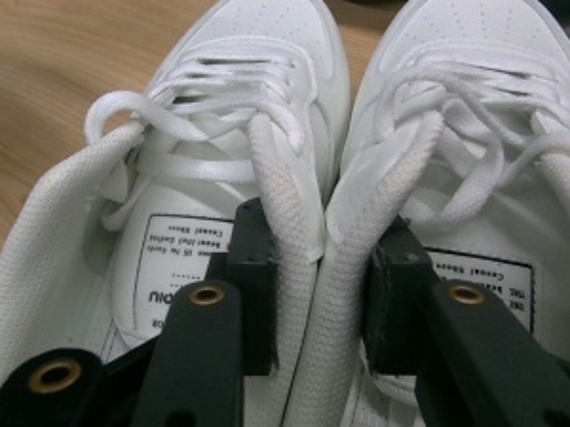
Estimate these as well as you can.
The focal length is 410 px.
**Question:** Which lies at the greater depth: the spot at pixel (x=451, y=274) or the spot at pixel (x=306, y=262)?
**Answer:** The spot at pixel (x=451, y=274)

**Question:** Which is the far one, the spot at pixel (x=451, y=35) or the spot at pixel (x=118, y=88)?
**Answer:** The spot at pixel (x=118, y=88)

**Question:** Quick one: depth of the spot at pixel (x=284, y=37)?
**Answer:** 17.9 cm

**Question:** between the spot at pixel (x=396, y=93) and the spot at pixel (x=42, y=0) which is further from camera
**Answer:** The spot at pixel (x=42, y=0)

